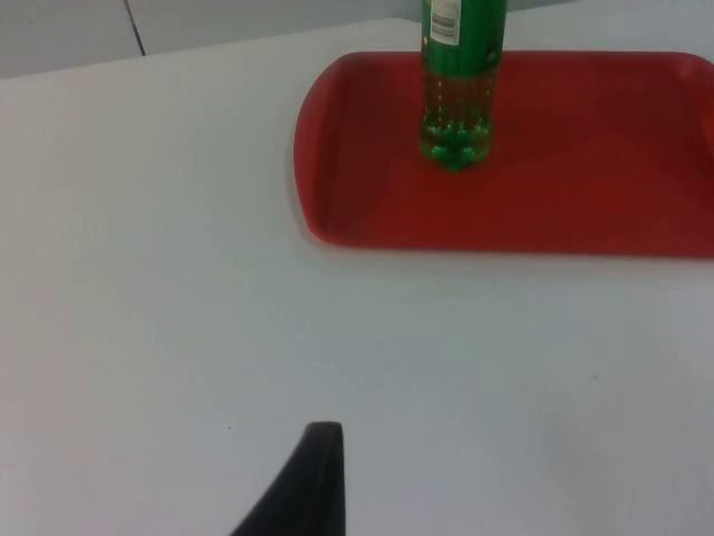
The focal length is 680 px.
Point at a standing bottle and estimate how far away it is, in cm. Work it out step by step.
Pixel: (457, 101)
Edge pixels: (423, 84), (494, 85)
Size in the image = √((494 − 423)² + (85 − 84)²) = 71 px
Actual size ≈ 5.5 cm
Distance from the camera = focal length × actual size / size in the image = 680 × 5.5 / 71 = 52.7 cm
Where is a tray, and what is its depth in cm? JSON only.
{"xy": [536, 213], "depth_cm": 54.1}
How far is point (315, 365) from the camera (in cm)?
46.3
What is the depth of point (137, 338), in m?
0.484
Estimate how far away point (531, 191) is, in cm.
55.7
